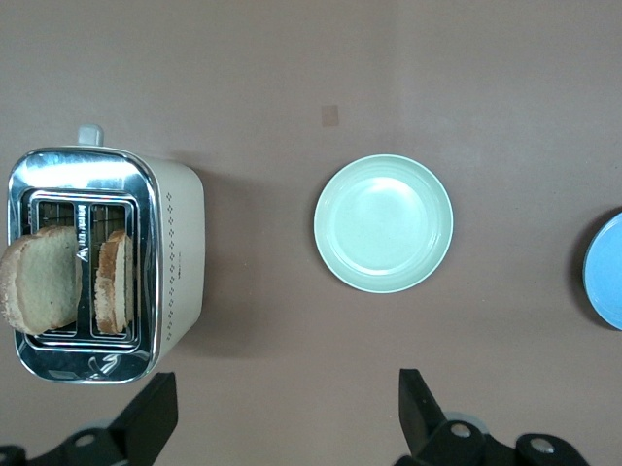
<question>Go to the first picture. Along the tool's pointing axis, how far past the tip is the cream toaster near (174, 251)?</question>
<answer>259 millimeters more.</answer>
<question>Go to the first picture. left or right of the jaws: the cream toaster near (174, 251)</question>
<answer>Left!</answer>
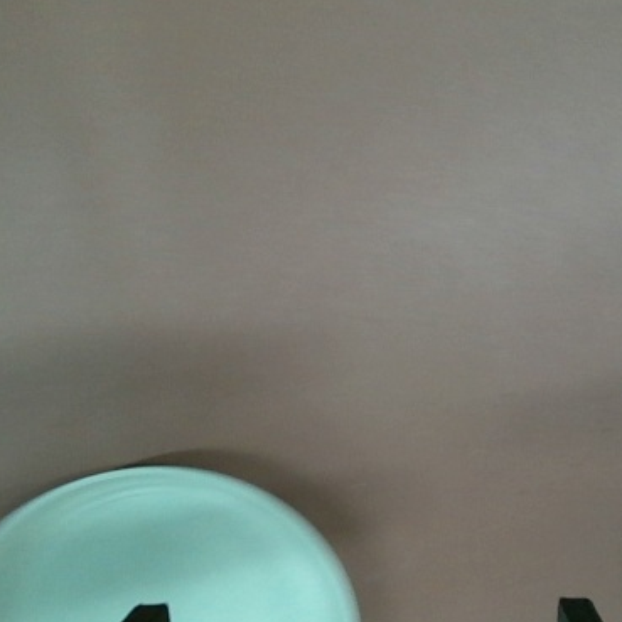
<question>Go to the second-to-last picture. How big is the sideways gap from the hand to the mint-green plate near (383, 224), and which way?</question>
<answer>Should be 111 millimeters to the right.</answer>
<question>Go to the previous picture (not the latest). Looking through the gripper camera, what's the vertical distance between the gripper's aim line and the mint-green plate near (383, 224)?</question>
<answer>Jog 48 millimeters up.</answer>
